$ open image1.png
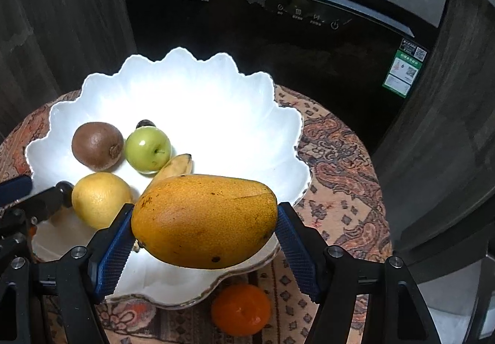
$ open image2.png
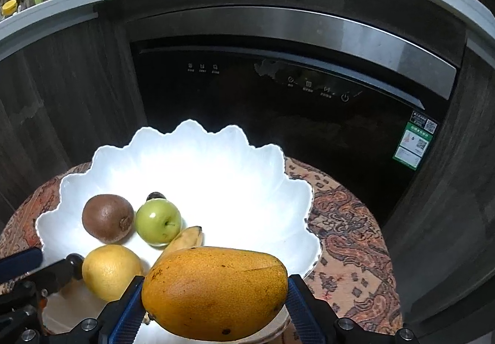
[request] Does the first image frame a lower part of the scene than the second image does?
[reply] yes
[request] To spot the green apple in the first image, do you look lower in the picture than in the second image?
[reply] no
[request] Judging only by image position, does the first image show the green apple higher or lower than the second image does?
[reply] higher
